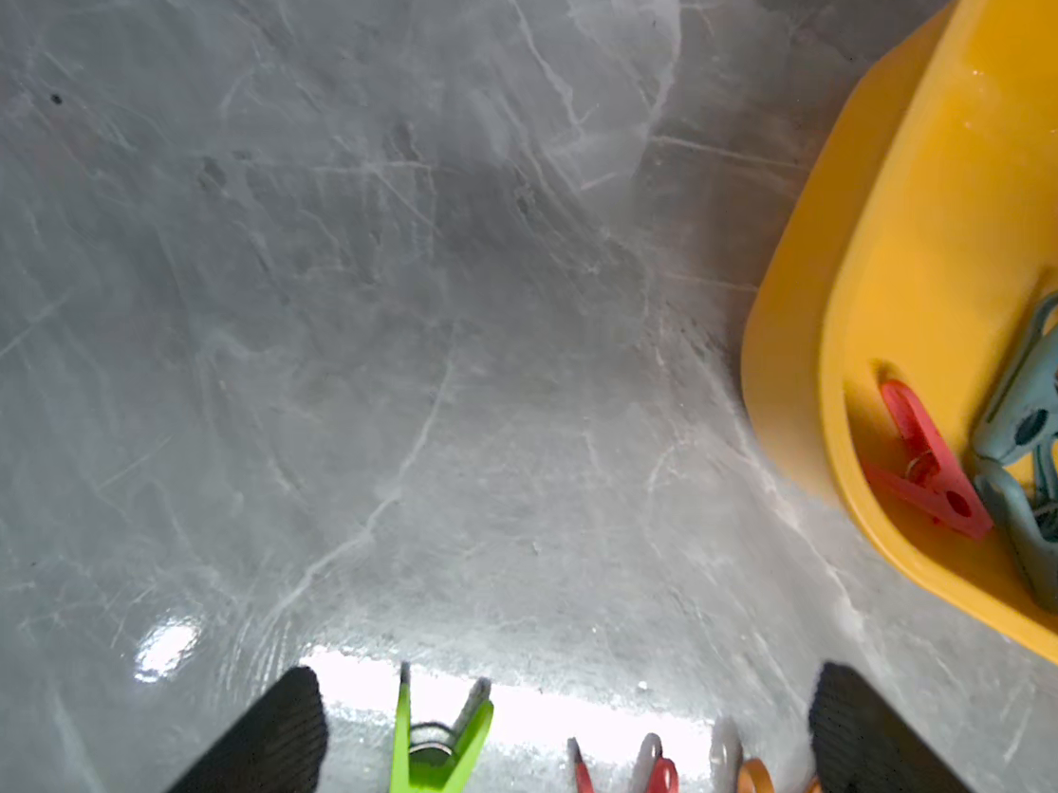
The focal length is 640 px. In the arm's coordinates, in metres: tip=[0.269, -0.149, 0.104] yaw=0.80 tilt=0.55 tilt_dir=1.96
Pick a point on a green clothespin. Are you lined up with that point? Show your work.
Green clothespin: pixel (431, 767)
Spot straight below the gripper: (507, 533)
Error right in the picture ≈ -0.021 m
Error up in the picture ≈ -0.060 m
Picture right, in the arm's axes = (cos(yaw), sin(yaw)) = (cos(0.80), sin(0.80)) = (0.697, 0.717)
Picture up, in the arm's axes = (-sin(yaw), cos(yaw)) = (-0.717, 0.697)
Move = error right * picture right + error up * picture up = -0.021 * (0.697, 0.717) + (-0.060) * (-0.717, 0.697) = (0.028, -0.057) m
Goal = tip + move = (0.269, -0.149) + (0.028, -0.057) = (0.297, -0.206) m
Distance to move = sqrt(0.028^2 + (-0.057)^2) = 0.064 m
Lined up (within 0.02 m)? 0.064 >= 0.02, so no
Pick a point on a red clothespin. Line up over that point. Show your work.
Red clothespin: pixel (937, 487)
Spot straight below the gripper: (507, 533)
Error right in the picture ≈ 0.134 m
Error up in the picture ≈ 0.009 m
Picture right, in the arm's axes = (cos(yaw), sin(yaw)) = (cos(0.80), sin(0.80)) = (0.697, 0.717)
Picture up, in the arm's axes = (-sin(yaw), cos(yaw)) = (-0.717, 0.697)
Move = error right * picture right + error up * picture up = 0.134 * (0.697, 0.717) + 0.009 * (-0.717, 0.697) = (0.087, 0.102) m
Goal = tip + move = (0.269, -0.149) + (0.087, 0.102) = (0.356, -0.047) m
Distance to move = sqrt(0.087^2 + 0.102^2) = 0.134 m
Lined up to begin with (within 0.02 m)? 0.134 >= 0.02, so no
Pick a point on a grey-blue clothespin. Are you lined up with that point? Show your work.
Grey-blue clothespin: pixel (1038, 399)
Spot straight below the gripper: (507, 533)
Error right in the picture ≈ 0.167 m
Error up in the picture ≈ 0.034 m
Picture right, in the arm's axes = (cos(yaw), sin(yaw)) = (cos(0.80), sin(0.80)) = (0.697, 0.717)
Picture up, in the arm's axes = (-sin(yaw), cos(yaw)) = (-0.717, 0.697)
Move = error right * picture right + error up * picture up = 0.167 * (0.697, 0.717) + 0.034 * (-0.717, 0.697) = (0.092, 0.143) m
Goal = tip + move = (0.269, -0.149) + (0.092, 0.143) = (0.361, -0.006) m
Distance to move = sqrt(0.092^2 + 0.143^2) = 0.170 m
Lined up (within 0.02 m)? 0.170 >= 0.02, so no
